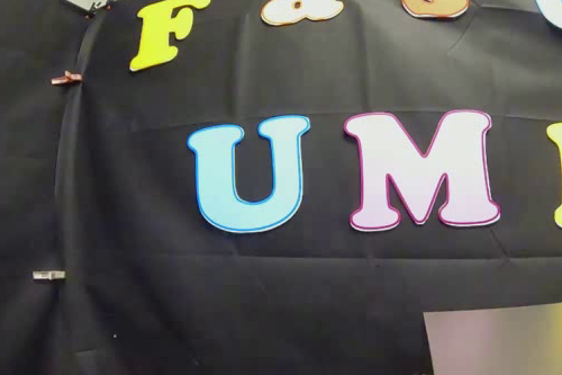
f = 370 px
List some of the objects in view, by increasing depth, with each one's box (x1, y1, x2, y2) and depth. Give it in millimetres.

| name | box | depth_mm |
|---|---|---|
| pink letter M | [345, 110, 500, 232] | 802 |
| blue letter U | [188, 115, 310, 233] | 878 |

